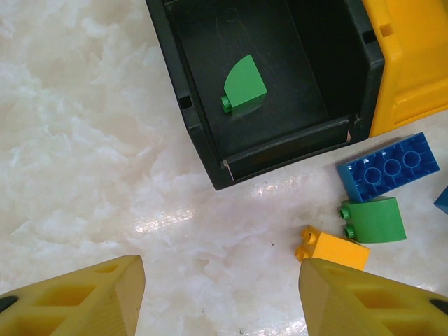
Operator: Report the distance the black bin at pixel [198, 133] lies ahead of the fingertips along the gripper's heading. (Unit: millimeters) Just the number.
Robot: 87
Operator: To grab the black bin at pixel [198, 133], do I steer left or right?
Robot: left
